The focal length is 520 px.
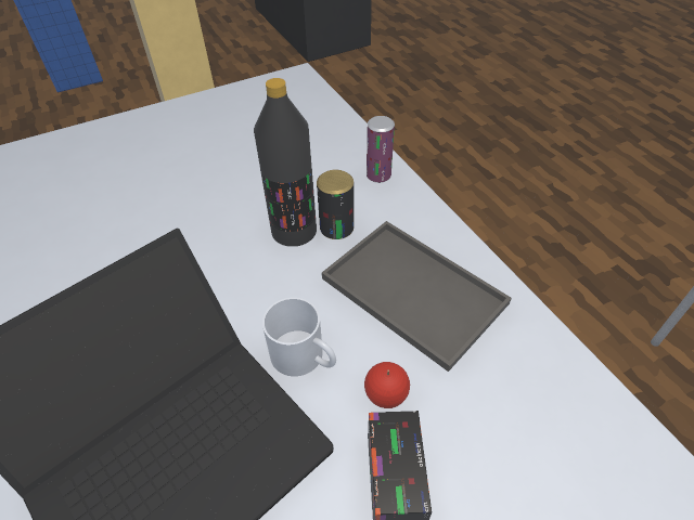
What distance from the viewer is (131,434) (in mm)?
723

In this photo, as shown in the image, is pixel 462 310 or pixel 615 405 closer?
pixel 615 405

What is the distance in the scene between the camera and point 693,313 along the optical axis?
190.2 cm

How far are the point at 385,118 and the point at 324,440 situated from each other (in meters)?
0.62

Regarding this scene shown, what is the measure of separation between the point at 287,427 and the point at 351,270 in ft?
1.02

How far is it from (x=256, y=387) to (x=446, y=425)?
0.28m

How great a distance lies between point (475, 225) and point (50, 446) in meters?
1.84

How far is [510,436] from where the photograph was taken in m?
0.73

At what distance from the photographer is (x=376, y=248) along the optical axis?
965 mm

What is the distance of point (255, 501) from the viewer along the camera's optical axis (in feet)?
2.18

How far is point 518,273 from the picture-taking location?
203.9cm

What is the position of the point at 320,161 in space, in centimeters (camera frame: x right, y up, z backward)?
(-5.9, 21.7, -114.4)

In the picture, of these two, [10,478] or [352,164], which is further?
[352,164]

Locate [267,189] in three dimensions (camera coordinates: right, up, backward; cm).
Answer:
(-13.7, 12.2, -88.7)

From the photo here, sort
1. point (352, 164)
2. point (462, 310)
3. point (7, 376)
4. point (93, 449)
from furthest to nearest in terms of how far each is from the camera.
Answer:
point (352, 164)
point (462, 310)
point (93, 449)
point (7, 376)

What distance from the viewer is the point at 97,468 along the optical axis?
2.273ft

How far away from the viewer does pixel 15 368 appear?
0.64m
